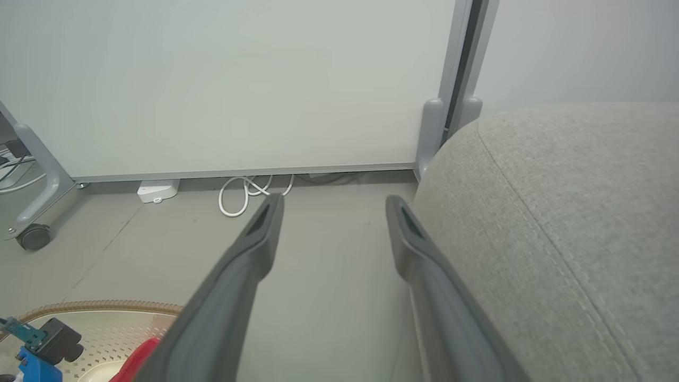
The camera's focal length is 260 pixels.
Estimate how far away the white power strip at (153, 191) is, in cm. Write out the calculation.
Real span ≈ 10.0 cm
Edge pixels: (137, 192), (177, 190)
Span in the image = sqrt((177 - 137)^2 + (192 - 190)^2) = 40 px
Depth = focal length * real span / span in the image = 260 * 10.0 / 40 = 65.0 cm
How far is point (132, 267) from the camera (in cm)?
53.3
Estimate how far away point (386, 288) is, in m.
0.48
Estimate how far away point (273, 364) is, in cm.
39.0
